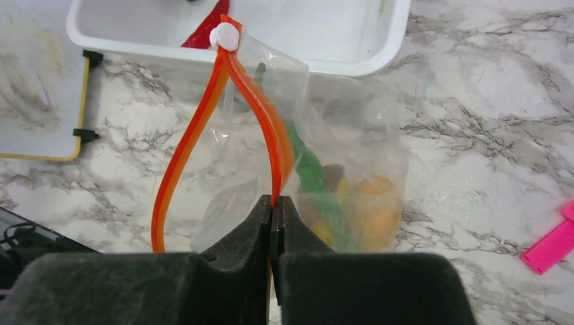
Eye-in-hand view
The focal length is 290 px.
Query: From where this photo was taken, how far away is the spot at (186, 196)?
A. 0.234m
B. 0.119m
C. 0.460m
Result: C
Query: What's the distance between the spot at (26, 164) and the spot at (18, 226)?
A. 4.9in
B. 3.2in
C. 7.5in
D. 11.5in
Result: A
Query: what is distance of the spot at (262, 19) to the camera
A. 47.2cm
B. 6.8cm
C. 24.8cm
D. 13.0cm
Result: A
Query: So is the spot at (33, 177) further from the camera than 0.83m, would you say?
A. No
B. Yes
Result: A
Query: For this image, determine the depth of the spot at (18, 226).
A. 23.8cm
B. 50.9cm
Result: B
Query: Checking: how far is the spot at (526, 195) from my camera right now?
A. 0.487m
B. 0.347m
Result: B
